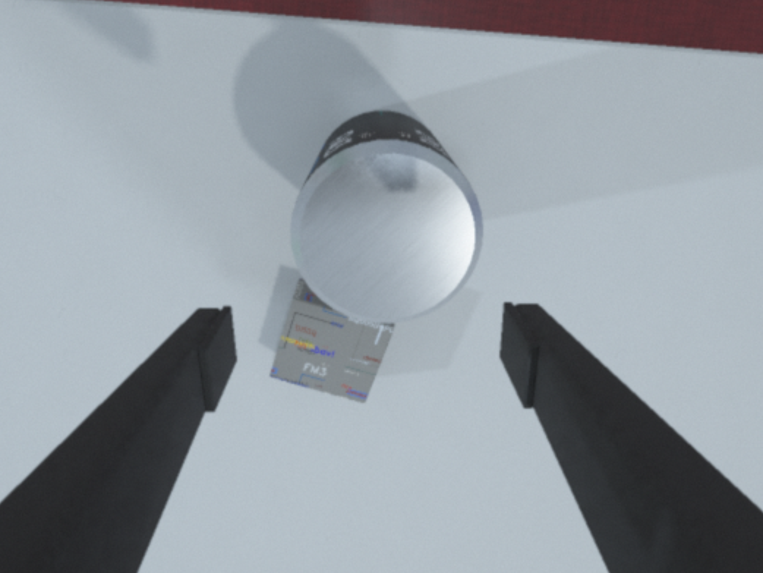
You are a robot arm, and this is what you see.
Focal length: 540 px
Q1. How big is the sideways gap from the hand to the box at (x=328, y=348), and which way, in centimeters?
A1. Left 2.1 centimeters

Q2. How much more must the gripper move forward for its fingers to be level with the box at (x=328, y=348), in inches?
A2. 6.0 inches

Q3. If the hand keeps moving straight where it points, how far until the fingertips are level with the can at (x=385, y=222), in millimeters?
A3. 68 millimeters

